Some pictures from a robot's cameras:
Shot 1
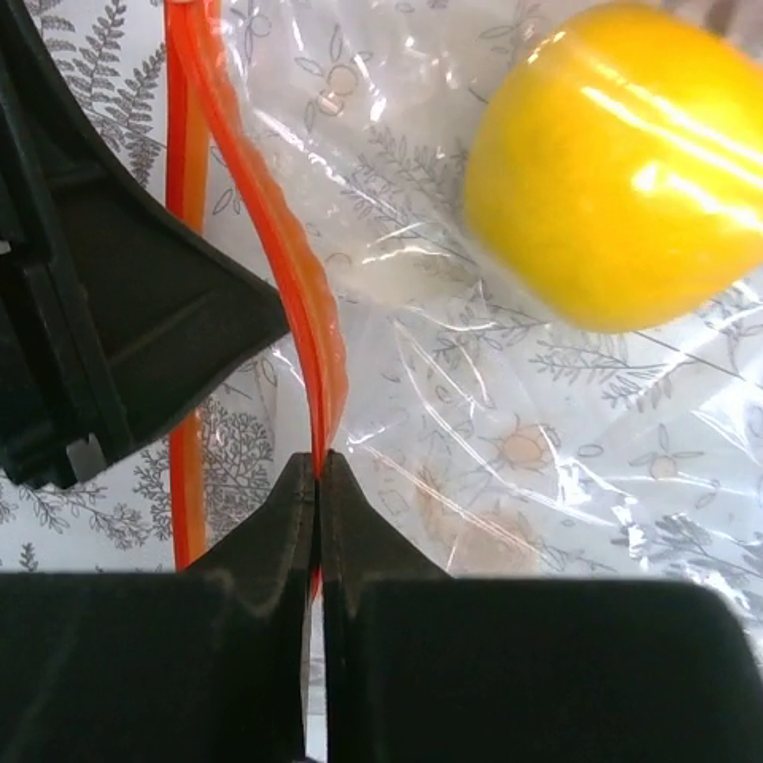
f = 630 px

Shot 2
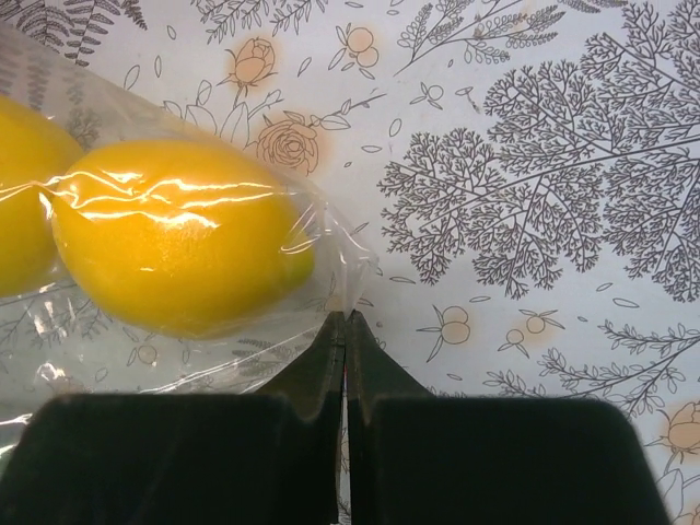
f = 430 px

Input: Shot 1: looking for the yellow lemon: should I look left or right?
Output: right
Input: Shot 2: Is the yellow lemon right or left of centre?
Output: left
